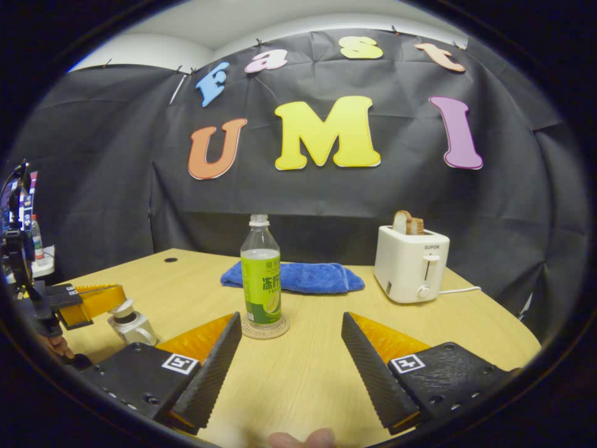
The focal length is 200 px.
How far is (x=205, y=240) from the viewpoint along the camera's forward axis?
2.698ft

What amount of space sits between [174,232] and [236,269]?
62.2 centimetres

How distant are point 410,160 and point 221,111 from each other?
2.926 ft

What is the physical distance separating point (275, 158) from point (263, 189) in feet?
0.442

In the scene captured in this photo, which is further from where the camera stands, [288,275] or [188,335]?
[288,275]

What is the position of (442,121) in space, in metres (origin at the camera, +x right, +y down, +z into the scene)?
(0.480, -0.392, 0.446)

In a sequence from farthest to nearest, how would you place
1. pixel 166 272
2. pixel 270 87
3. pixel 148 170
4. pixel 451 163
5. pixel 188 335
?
pixel 148 170
pixel 270 87
pixel 166 272
pixel 451 163
pixel 188 335

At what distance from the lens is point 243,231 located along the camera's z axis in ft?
2.438

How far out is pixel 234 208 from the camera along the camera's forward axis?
0.756 m

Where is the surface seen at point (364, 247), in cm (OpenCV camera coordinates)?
(21.3, 8.5, 62.0)

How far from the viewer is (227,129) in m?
0.779

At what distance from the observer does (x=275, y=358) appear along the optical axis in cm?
23.1

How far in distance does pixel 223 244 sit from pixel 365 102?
33.10 inches

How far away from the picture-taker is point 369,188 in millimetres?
582

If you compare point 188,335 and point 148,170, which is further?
point 148,170

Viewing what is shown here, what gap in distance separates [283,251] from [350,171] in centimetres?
38.8

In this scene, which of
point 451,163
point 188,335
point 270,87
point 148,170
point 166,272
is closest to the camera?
point 188,335

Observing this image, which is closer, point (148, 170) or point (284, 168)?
point (284, 168)

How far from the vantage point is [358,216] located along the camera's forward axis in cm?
60.2

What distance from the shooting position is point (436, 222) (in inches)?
20.07

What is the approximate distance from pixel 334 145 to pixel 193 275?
665 millimetres

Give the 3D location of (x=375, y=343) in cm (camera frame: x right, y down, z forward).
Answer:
(4.4, 7.7, 8.8)

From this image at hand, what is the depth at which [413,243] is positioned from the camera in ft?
1.095
